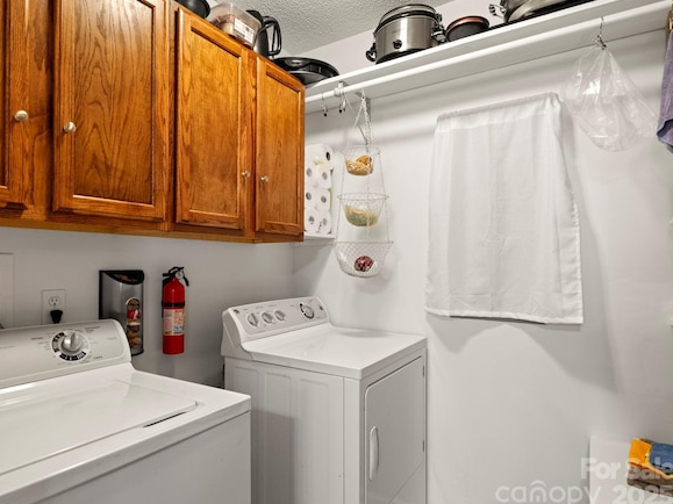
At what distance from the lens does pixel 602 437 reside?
171 centimetres

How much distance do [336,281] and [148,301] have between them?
1079mm

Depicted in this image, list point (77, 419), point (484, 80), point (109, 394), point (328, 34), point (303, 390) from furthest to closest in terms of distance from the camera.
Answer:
point (328, 34)
point (484, 80)
point (303, 390)
point (109, 394)
point (77, 419)

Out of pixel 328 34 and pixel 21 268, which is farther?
pixel 328 34

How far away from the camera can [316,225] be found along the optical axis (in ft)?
7.35

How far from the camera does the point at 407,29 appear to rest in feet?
6.25

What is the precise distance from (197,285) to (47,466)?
1.21 m

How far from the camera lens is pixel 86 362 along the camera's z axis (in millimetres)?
1331

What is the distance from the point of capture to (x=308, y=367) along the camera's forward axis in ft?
5.17

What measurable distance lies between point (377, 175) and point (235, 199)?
36.3 inches

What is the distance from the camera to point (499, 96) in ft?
6.40

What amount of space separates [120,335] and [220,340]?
0.68 metres

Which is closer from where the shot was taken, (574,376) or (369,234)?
(574,376)

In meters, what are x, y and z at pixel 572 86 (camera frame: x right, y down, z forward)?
(0.93, -0.66, 1.59)

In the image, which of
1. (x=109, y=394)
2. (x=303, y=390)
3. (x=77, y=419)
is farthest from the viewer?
(x=303, y=390)

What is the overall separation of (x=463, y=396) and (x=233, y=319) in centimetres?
120

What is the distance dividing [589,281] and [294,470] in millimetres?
1477

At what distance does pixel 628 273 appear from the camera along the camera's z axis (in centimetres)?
168

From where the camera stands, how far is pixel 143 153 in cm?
129

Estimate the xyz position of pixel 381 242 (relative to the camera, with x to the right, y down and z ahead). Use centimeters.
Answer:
(25, -6, 220)

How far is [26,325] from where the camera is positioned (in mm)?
1341

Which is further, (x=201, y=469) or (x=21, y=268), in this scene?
(x=21, y=268)

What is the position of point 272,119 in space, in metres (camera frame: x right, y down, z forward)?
(-0.30, -0.62, 1.83)
